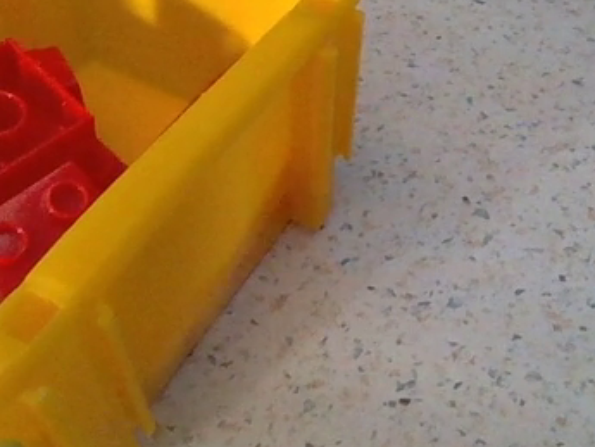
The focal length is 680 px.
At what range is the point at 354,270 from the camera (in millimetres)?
197

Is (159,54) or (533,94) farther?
(533,94)

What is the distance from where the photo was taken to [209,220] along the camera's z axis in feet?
0.466

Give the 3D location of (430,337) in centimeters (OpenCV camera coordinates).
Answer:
(3.7, 3.1, 18.3)

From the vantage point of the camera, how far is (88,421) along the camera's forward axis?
0.122 m

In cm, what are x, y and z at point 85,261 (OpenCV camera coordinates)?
(-3.2, 0.6, 10.5)

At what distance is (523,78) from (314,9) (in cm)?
13.5

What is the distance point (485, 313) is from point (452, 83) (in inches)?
3.90

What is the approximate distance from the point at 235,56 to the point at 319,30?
61 mm

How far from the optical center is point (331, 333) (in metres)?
0.184

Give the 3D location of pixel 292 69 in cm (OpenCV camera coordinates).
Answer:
(-0.1, -3.1, 13.8)

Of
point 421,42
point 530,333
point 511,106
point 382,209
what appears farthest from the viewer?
point 421,42

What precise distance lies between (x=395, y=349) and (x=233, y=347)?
4.3 centimetres

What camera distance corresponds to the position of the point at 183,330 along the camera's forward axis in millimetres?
164

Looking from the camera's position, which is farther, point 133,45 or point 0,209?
point 133,45

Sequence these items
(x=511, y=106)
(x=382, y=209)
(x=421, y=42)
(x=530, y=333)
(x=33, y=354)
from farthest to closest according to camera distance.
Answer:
(x=421, y=42), (x=511, y=106), (x=382, y=209), (x=530, y=333), (x=33, y=354)

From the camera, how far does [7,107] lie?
16.5cm

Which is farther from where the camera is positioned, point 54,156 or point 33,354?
point 54,156

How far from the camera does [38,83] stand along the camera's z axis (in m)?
0.170

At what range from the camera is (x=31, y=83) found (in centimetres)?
17.2

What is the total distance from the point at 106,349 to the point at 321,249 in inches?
3.75

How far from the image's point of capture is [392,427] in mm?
168
